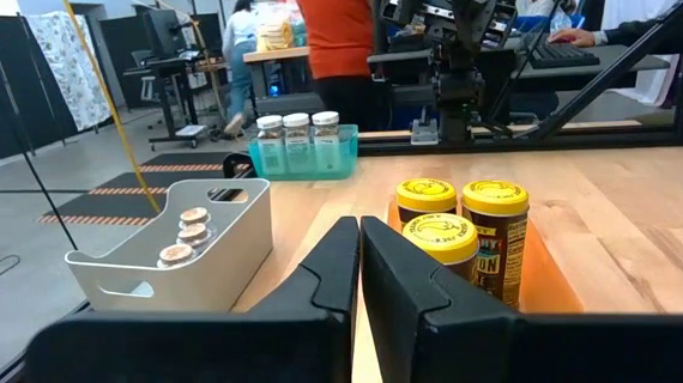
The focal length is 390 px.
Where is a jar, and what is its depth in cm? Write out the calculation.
Pixel: (441, 232)
Endpoints: (418, 216), (476, 256)
Apparent span = sqrt((476 - 418)**2 + (256 - 216)**2) = 70 px
Physical span ~ 4.7 cm
Depth = focal length * physical span / apparent span = 390 * 4.7 / 70 = 26.2 cm
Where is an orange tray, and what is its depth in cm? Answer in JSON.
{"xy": [548, 297], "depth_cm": 34.0}
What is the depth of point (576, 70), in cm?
104.6
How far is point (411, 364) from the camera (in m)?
0.066
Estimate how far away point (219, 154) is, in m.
3.819
